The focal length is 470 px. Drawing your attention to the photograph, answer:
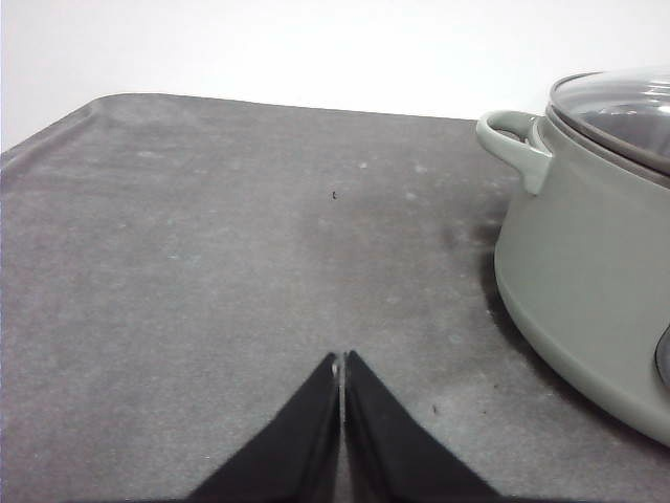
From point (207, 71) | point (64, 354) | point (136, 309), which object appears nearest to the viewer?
point (64, 354)

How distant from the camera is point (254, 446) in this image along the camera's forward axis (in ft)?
0.227

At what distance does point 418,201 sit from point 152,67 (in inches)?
18.24

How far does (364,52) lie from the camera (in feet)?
2.209

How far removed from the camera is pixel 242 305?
322 millimetres

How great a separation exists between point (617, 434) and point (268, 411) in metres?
0.186

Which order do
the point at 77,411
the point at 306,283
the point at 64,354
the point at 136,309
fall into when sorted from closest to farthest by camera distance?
the point at 77,411
the point at 64,354
the point at 136,309
the point at 306,283

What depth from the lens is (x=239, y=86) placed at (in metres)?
0.701

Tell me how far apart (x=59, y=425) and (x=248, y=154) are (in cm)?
37.1

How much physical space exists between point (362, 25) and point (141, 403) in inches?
22.64

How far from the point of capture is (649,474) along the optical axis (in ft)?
0.771

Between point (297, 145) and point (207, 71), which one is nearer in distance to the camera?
point (297, 145)

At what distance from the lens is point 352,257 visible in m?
0.382

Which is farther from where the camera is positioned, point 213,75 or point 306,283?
point 213,75

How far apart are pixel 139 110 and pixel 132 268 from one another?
1.277 feet

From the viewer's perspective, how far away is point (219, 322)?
0.307m

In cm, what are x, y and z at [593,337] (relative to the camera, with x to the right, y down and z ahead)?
(12.0, 4.3, 23.4)

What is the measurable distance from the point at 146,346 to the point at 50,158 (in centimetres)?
32.3

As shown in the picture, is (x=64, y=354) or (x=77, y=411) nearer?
(x=77, y=411)

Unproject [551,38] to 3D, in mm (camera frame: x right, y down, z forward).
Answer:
(279, -293, 659)

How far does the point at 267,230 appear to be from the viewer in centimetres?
40.8

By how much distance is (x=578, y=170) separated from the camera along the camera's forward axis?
0.763 ft

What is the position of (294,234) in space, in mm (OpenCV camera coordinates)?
(-46, -14, 406)
